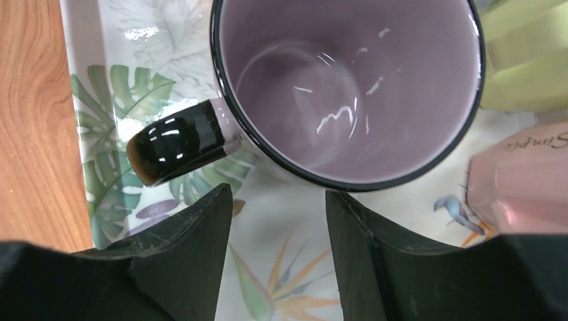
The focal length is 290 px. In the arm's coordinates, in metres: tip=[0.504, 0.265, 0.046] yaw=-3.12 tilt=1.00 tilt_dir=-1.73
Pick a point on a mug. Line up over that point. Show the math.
Mug: pixel (349, 76)
Spot straight below the gripper: (263, 193)
Offset right in the image ≈ 0.042 m
Offset up in the image ≈ 0.063 m
Image right, in the arm's axes = (cos(yaw), sin(yaw)) = (cos(-3.12), sin(-3.12)) = (-1.000, -0.022)
Image up, in the arm's axes = (-sin(yaw), cos(yaw)) = (0.022, -1.000)
Move = offset right × image right + offset up × image up = 0.042 × (-1.000, -0.022) + 0.063 × (0.022, -1.000) = (-0.041, -0.064) m
New position = tip + move = (0.504, 0.265) + (-0.041, -0.064) = (0.463, 0.201) m
Distance to move = √((-0.041)² + (-0.064)²) = 0.076 m
Lined up before moving (within 0.02 m)? 0.076 ≥ 0.02, so no
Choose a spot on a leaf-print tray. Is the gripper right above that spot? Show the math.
Leaf-print tray: pixel (140, 68)
Spot straight below the gripper: (263, 193)
Offset right in the image ≈ -0.068 m
Offset up in the image ≈ 0.068 m
Image right, in the arm's axes = (cos(yaw), sin(yaw)) = (cos(-3.12), sin(-3.12)) = (-1.000, -0.022)
Image up, in the arm's axes = (-sin(yaw), cos(yaw)) = (0.022, -1.000)
Move = offset right × image right + offset up × image up = -0.068 × (-1.000, -0.022) + 0.068 × (0.022, -1.000) = (0.069, -0.067) m
New position = tip + move = (0.504, 0.265) + (0.069, -0.067) = (0.573, 0.198) m
Distance to move = √(0.069² + (-0.067)²) = 0.096 m
Lined up (within 0.02 m)? 0.096 ≥ 0.02, so no
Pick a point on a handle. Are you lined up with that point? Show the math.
Handle: pixel (190, 138)
Spot straight below the gripper: (263, 193)
Offset right in the image ≈ -0.037 m
Offset up in the image ≈ 0.018 m
Image right, in the arm's axes = (cos(yaw), sin(yaw)) = (cos(-3.12), sin(-3.12)) = (-1.000, -0.022)
Image up, in the arm's axes = (-sin(yaw), cos(yaw)) = (0.022, -1.000)
Move = offset right × image right + offset up × image up = -0.037 × (-1.000, -0.022) + 0.018 × (0.022, -1.000) = (0.037, -0.017) m
New position = tip + move = (0.504, 0.265) + (0.037, -0.017) = (0.541, 0.248) m
Distance to move = √(0.037² + (-0.017)²) = 0.041 m
Lined up (within 0.02 m)? 0.041 ≥ 0.02, so no
